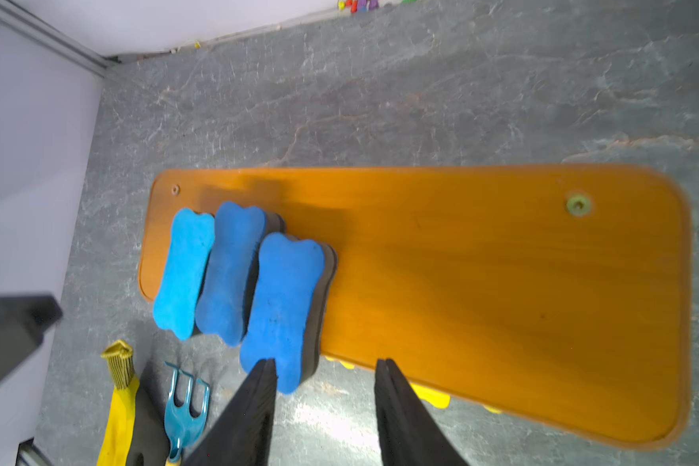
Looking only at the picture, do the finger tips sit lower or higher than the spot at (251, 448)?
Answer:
higher
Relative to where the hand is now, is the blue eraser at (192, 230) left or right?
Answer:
left
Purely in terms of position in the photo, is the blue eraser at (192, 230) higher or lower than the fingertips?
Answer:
higher
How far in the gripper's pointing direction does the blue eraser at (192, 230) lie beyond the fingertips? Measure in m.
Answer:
0.08
